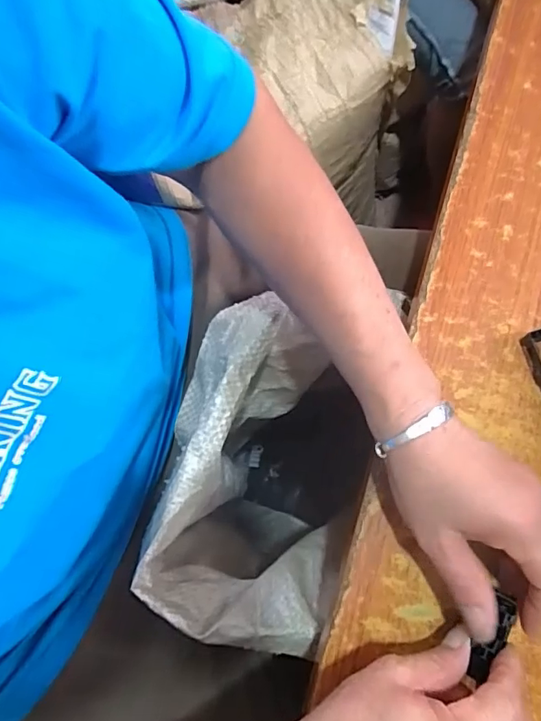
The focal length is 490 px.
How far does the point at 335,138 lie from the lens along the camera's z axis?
48.0 cm

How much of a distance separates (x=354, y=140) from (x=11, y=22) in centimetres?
39.3

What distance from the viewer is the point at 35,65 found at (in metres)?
0.184

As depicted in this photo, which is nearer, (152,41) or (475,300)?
(152,41)

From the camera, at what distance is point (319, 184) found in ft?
0.950

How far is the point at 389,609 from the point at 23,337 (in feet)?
0.859

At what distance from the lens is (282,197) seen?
28.2cm

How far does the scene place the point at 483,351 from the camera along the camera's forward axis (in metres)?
0.339

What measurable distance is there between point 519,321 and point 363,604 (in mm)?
225

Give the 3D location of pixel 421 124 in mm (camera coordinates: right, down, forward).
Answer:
(271, -418, 790)

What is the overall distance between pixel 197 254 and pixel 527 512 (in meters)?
0.333

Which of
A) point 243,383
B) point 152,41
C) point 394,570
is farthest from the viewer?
point 243,383

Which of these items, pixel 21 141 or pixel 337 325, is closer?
pixel 21 141

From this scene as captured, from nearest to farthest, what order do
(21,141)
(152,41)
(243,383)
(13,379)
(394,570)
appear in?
(21,141) < (152,41) < (13,379) < (394,570) < (243,383)

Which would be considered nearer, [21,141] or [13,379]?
[21,141]

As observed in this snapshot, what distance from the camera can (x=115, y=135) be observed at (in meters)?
0.230

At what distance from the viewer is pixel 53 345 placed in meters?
0.264

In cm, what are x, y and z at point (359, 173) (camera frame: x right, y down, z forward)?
(11.4, -23.2, 56.9)

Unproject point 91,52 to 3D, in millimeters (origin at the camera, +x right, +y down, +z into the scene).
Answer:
(-66, -121, 195)

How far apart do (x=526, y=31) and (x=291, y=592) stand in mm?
518

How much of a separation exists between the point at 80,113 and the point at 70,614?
34.2 cm

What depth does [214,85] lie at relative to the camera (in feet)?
0.816

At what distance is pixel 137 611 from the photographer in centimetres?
40.8
